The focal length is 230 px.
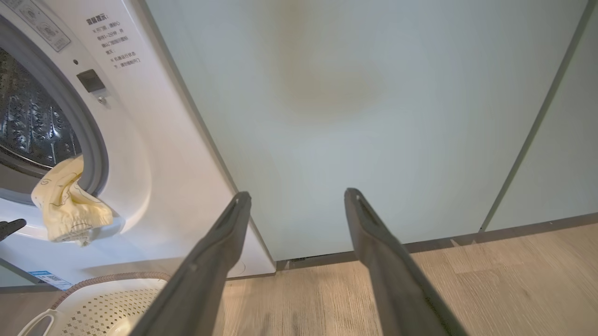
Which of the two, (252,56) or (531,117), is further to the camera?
(531,117)

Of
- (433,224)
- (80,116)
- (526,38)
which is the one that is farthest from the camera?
(433,224)

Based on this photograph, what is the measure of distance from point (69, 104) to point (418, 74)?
1.328ft

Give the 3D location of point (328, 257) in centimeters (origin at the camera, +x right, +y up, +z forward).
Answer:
(6.9, -21.4, 54.9)

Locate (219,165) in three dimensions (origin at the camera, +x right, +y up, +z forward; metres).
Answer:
(-0.110, 0.004, 0.314)

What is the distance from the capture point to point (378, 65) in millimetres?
230

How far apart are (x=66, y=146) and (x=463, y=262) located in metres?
0.858

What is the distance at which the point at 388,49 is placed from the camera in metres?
0.221

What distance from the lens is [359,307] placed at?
1.507 feet

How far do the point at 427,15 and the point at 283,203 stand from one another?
0.951 ft

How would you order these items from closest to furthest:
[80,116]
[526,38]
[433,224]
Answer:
[526,38] → [80,116] → [433,224]

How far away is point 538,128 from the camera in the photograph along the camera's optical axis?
28.5 cm

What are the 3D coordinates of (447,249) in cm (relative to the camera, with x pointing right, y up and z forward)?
(33.8, -18.4, 51.2)

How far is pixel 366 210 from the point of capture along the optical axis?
0.090 m

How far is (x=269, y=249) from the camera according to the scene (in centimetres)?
44.5

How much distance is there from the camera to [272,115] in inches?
10.30

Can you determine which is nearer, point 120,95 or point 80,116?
point 120,95

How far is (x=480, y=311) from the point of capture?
0.412 metres

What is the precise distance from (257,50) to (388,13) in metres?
0.125

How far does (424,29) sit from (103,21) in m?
0.298

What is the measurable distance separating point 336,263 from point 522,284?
1.221 ft

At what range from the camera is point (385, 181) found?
0.339 m

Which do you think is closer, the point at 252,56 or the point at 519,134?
the point at 252,56
